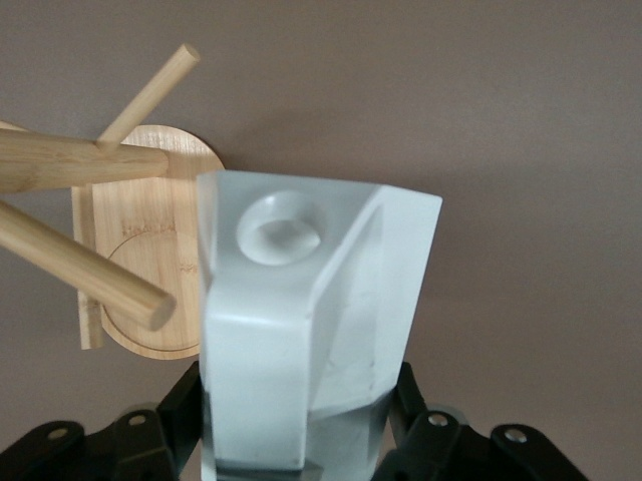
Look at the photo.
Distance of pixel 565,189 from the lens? Estimated at 40.5cm.
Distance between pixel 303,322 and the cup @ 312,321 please About 0.3cm.
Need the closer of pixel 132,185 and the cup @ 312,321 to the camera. The cup @ 312,321 is the nearer one.
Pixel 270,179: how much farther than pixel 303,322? Around 2.2cm, I think.
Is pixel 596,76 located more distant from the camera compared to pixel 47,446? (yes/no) Yes
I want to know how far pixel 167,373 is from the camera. It's 39.2cm away.
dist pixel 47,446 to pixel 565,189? Best guess: 45.9cm.
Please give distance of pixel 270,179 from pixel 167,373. I'd say 34.9cm.
